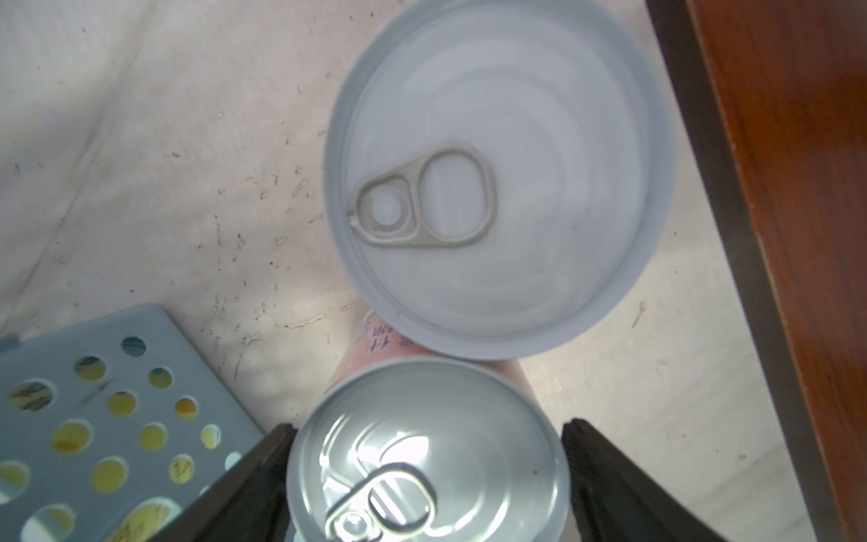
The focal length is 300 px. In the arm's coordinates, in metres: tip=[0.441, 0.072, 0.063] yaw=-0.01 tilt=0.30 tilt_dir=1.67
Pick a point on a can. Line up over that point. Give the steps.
Can: pixel (429, 454)
Where the gripper would land: (430, 438)
Error right in the image: about 0.000 m
Error up in the image: about 0.006 m, after correcting for the viewing angle (in raw pixels, the point is below the landing spot)
Image right, in the arm's axes = (cos(yaw), sin(yaw)) = (cos(-0.01), sin(-0.01)) = (1.000, -0.010)
Image up, in the arm's axes = (-sin(yaw), cos(yaw)) = (0.010, 1.000)
Move = error right * image right + error up * image up = 0.000 * (1.000, -0.010) + 0.006 * (0.010, 1.000) = (0.000, 0.006) m
Goal = tip + move = (0.441, 0.072) + (0.000, 0.006) = (0.441, 0.078) m
Length of the move = sqrt(0.000^2 + 0.006^2) = 0.006 m
Lined up before the move (within 0.02 m)? 0.006 < 0.02, so yes
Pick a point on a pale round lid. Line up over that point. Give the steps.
Pale round lid: pixel (522, 81)
Where the gripper would land: (430, 438)
Error right in the image: about 0.019 m
Error up in the image: about 0.090 m
Image right, in the arm's axes = (cos(yaw), sin(yaw)) = (cos(-0.01), sin(-0.01)) = (1.000, -0.010)
Image up, in the arm's axes = (-sin(yaw), cos(yaw)) = (0.010, 1.000)
Move = error right * image right + error up * image up = 0.019 * (1.000, -0.010) + 0.090 * (0.010, 1.000) = (0.020, 0.090) m
Goal = tip + move = (0.441, 0.072) + (0.020, 0.090) = (0.461, 0.162) m
Length of the move = sqrt(0.020^2 + 0.090^2) = 0.092 m
Lined up before the move (within 0.02 m)? 0.092 >= 0.02, so no
